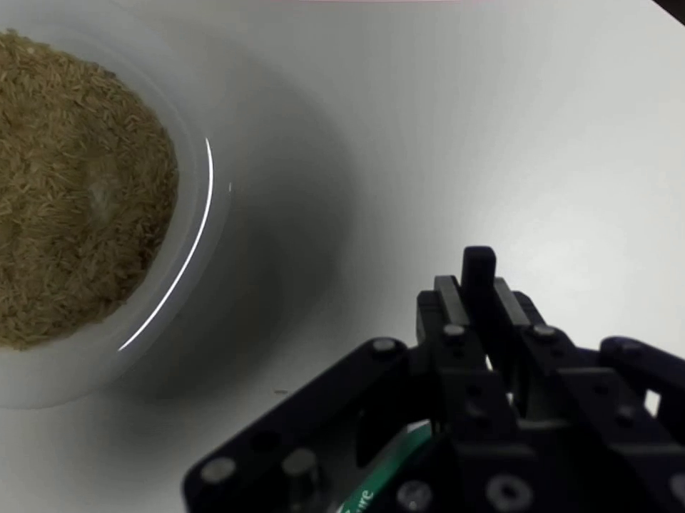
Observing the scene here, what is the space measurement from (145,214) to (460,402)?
230 mm

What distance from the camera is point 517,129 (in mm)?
287

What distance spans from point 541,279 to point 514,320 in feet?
0.58

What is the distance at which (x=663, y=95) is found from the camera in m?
0.28

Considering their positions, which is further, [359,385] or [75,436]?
[75,436]

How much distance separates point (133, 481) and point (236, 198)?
0.586ft

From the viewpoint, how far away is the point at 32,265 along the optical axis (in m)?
0.27

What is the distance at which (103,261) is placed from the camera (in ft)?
0.91

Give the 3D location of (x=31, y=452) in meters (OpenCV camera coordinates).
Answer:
(-0.180, 0.114, 0.299)

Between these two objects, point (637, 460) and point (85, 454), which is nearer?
point (637, 460)

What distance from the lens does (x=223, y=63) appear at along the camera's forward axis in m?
0.29

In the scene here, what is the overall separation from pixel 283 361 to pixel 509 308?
0.18 m

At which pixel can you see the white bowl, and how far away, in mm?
(100, 357), 272 mm

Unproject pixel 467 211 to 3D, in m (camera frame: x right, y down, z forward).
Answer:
(0.076, -0.027, 0.289)

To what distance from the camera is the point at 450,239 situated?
0.29 m

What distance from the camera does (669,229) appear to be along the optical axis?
0.29m

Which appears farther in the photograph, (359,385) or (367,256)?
(367,256)

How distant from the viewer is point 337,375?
0.11 meters
